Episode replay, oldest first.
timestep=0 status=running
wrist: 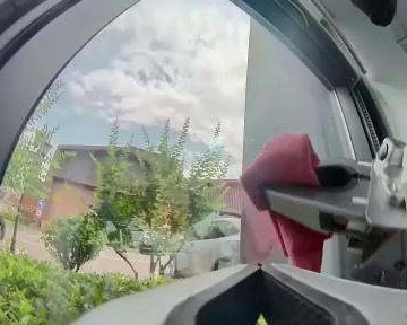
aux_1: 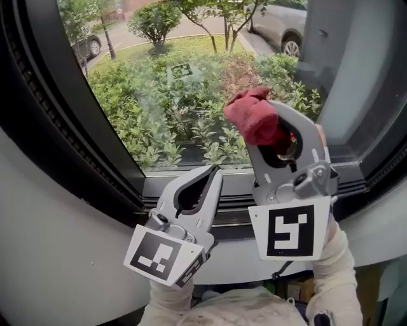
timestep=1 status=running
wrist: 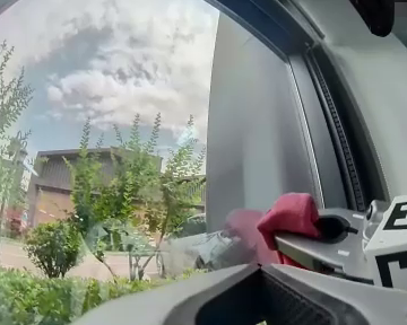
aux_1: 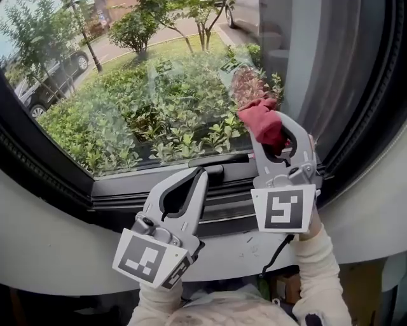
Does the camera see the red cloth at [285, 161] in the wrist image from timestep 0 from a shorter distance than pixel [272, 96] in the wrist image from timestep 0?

yes

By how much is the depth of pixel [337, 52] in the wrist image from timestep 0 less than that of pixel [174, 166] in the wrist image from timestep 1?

193.9 centimetres

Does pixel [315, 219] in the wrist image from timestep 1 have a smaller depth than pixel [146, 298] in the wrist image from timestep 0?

no

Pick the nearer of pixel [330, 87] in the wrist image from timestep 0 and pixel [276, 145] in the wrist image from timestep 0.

pixel [276, 145] in the wrist image from timestep 0

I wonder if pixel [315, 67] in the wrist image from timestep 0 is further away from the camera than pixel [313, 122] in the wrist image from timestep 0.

no

